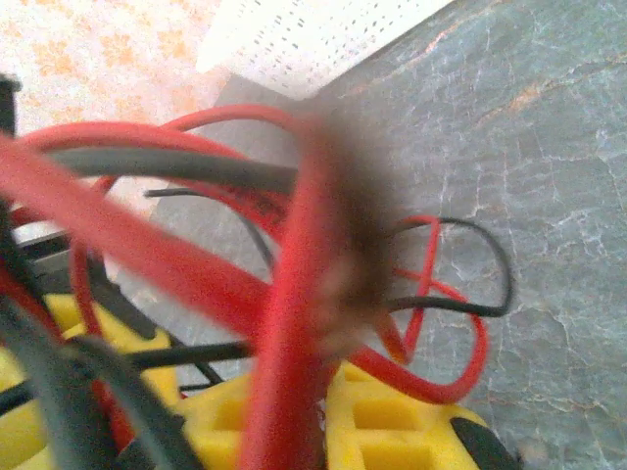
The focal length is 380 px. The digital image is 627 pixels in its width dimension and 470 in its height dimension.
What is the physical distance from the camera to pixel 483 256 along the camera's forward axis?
7.52 inches

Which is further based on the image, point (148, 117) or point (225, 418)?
point (148, 117)

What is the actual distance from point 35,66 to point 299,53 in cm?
47.2

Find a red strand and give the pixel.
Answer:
[294,343]

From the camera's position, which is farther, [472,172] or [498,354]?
[472,172]

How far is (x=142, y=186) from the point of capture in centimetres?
67.4

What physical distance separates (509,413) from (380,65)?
290 millimetres

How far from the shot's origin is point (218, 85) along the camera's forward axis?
0.73 m

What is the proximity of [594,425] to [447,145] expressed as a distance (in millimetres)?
164

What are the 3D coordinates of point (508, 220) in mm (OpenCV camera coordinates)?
(95, -6, 190)

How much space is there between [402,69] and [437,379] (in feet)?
0.80

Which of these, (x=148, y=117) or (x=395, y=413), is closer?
(x=395, y=413)

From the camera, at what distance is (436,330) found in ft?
0.62

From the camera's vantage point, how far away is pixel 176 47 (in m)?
0.68

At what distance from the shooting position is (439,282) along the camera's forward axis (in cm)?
20.1

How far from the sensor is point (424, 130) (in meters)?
0.26

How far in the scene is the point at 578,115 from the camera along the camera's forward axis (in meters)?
0.19

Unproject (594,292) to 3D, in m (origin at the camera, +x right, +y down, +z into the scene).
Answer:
(0.111, 0.024, 0.151)
